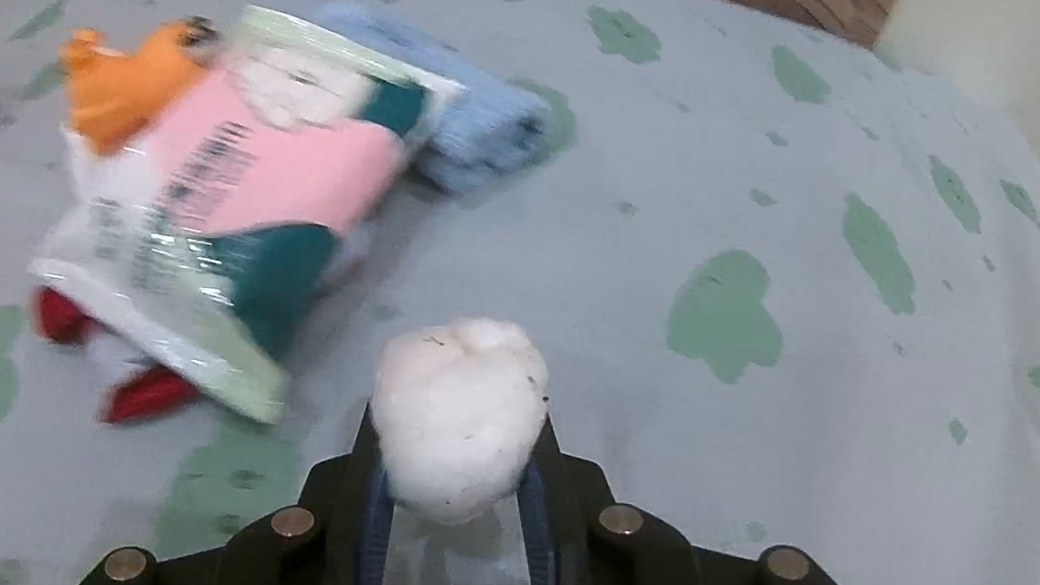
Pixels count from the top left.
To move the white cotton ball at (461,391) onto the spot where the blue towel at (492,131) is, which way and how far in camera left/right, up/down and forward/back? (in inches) right: 0.5in, then up: 2.9in, then forward: 4.1in
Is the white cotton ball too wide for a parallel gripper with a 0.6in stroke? yes
